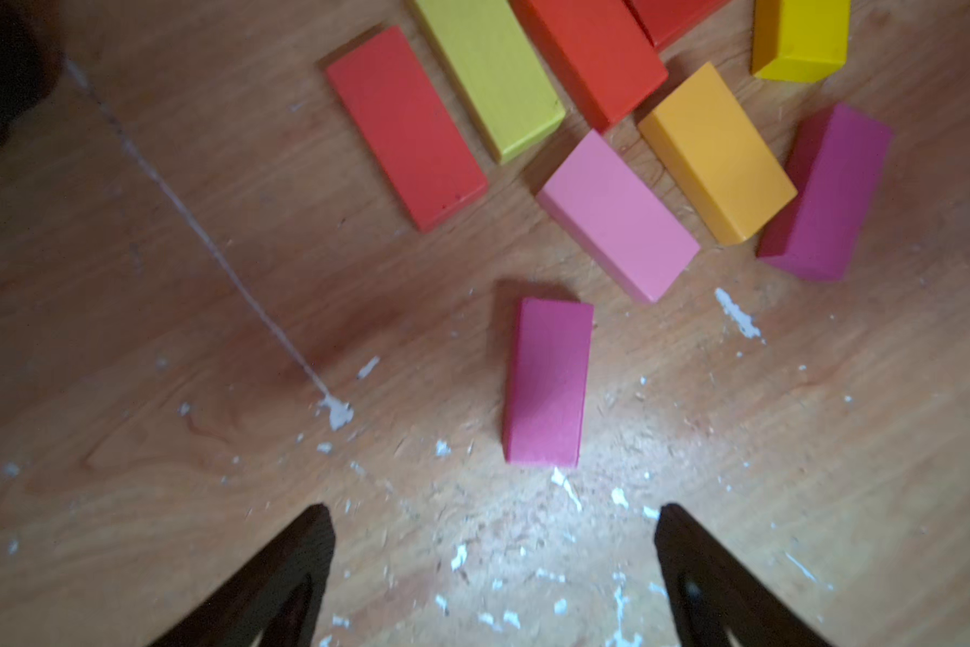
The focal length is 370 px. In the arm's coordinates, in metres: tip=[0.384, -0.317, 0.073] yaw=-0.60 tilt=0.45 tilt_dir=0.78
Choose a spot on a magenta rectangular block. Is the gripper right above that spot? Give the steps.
Magenta rectangular block: pixel (835, 164)
Where the gripper would land: (479, 442)
Gap right in the image ≈ 0.136 m
Gap up in the image ≈ 0.101 m
Image right, in the arm's axes = (cos(yaw), sin(yaw)) = (cos(-0.60), sin(-0.60)) = (0.825, -0.565)
Image up, in the arm's axes = (-sin(yaw), cos(yaw)) = (0.565, 0.825)
Move = gap right × image right + gap up × image up = 0.136 × (0.825, -0.565) + 0.101 × (0.565, 0.825) = (0.169, 0.006) m
Target = tip + move = (0.384, -0.317) + (0.169, 0.006) = (0.553, -0.311) m
Distance to move = √(0.169² + 0.006²) = 0.169 m
Lined up (within 0.02 m)? 0.169 ≥ 0.02, so no
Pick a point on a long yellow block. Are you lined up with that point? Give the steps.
Long yellow block: pixel (798, 28)
Where the gripper would land: (479, 442)
Gap right in the image ≈ 0.119 m
Gap up in the image ≈ 0.148 m
Image right, in the arm's axes = (cos(yaw), sin(yaw)) = (cos(-0.60), sin(-0.60)) = (0.825, -0.565)
Image up, in the arm's axes = (-sin(yaw), cos(yaw)) = (0.565, 0.825)
Move = gap right × image right + gap up × image up = 0.119 × (0.825, -0.565) + 0.148 × (0.565, 0.825) = (0.182, 0.055) m
Target = tip + move = (0.384, -0.317) + (0.182, 0.055) = (0.566, -0.262) m
Distance to move = √(0.182² + 0.055²) = 0.190 m
Lined up (within 0.02 m)? 0.190 ≥ 0.02, so no
